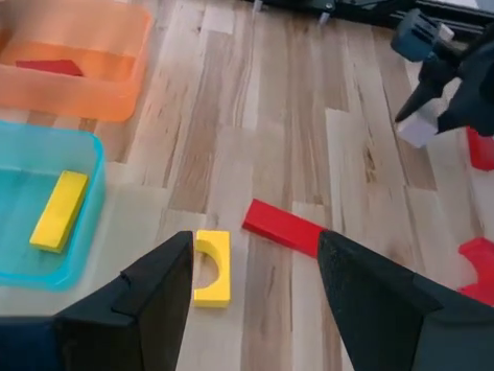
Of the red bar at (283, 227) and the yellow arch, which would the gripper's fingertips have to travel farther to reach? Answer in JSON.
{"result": "red bar"}
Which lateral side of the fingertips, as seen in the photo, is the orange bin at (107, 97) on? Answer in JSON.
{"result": "left"}
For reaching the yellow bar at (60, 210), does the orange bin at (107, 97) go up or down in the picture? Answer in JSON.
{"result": "down"}
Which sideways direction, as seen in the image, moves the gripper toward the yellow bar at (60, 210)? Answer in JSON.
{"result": "left"}
